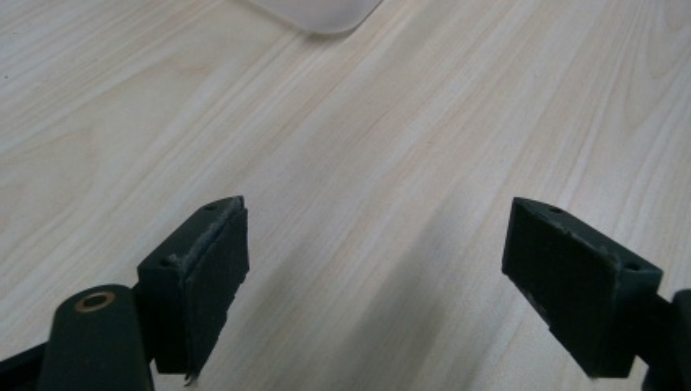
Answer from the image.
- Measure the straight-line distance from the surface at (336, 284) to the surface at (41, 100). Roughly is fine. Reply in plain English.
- Around 14 cm.
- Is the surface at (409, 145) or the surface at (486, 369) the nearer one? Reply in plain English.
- The surface at (486, 369) is closer to the camera.
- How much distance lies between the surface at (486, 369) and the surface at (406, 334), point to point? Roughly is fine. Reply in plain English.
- Somewhere around 3 cm.
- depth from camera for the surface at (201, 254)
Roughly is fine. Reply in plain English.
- The surface at (201, 254) sits about 7 cm away.
